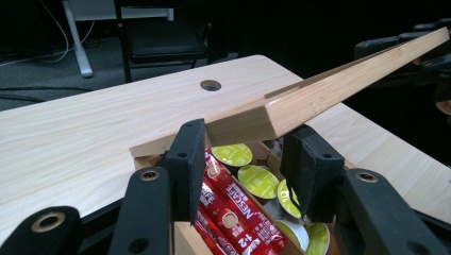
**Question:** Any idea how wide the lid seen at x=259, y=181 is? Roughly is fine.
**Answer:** ~5 centimetres

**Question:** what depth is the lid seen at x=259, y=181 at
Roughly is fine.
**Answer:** ~27 centimetres

